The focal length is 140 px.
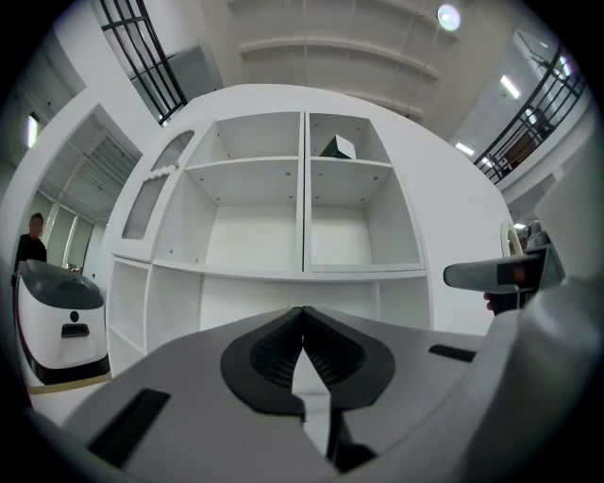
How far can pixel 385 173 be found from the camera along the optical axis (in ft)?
1.26

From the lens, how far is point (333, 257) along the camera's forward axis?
522 mm

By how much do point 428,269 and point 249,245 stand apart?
0.57 m

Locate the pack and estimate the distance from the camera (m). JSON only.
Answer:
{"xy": [337, 148], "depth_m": 0.352}

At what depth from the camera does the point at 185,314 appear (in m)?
0.38

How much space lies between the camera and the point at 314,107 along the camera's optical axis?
91.2 cm

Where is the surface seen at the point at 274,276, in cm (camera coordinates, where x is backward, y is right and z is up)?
(-26.8, -5.1, -7.3)

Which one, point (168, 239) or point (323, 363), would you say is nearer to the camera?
point (323, 363)

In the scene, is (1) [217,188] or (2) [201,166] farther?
(1) [217,188]

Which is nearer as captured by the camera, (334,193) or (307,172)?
(307,172)

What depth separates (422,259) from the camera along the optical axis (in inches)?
10.62

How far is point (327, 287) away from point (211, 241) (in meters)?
0.51

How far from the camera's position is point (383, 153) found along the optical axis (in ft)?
1.31

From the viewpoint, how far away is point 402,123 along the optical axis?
85.0cm

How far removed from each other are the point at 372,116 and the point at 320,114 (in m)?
0.80

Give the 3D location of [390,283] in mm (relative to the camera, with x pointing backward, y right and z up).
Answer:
(-409, 294, -145)

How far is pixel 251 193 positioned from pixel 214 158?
0.879 ft

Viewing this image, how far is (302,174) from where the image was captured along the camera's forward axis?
349 millimetres
